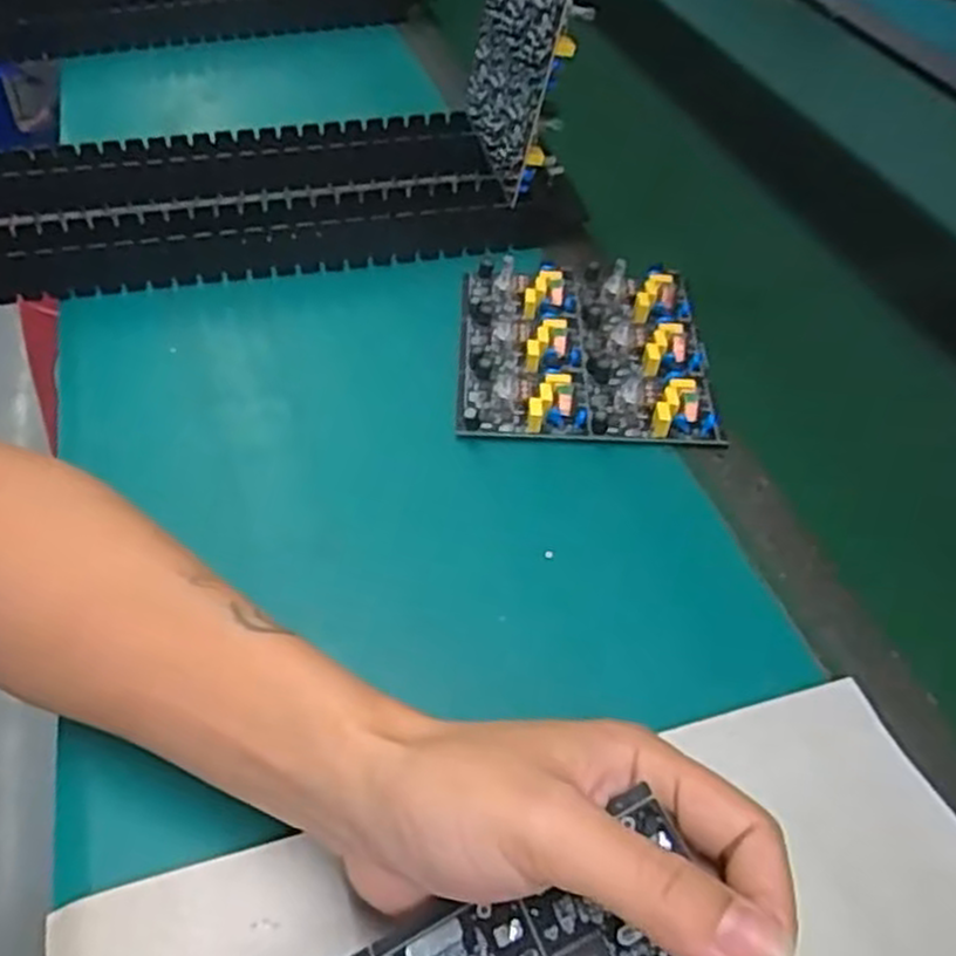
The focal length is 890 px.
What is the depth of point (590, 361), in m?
0.477
